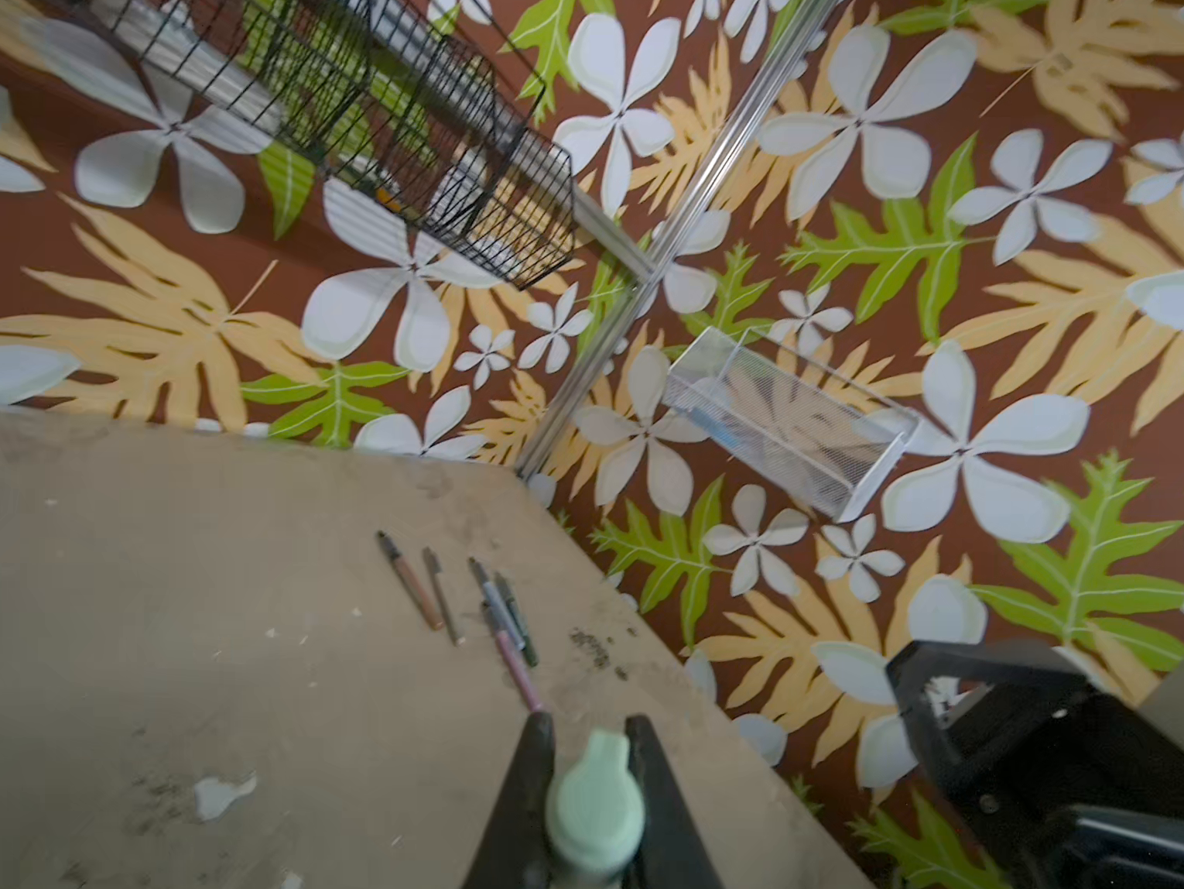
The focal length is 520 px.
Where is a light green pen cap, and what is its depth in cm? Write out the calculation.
Location: (597, 811)
Edge pixels: (579, 870), (622, 734)
Size in pixels = √((622 − 579)² + (870 − 734)²) = 143 px
Physical size ≈ 1.9 cm
Distance from the camera = focal length × physical size / size in pixels = 520 × 1.9 / 143 = 6.9 cm
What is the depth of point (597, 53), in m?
0.581
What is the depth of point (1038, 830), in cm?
12.5
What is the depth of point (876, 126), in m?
0.708
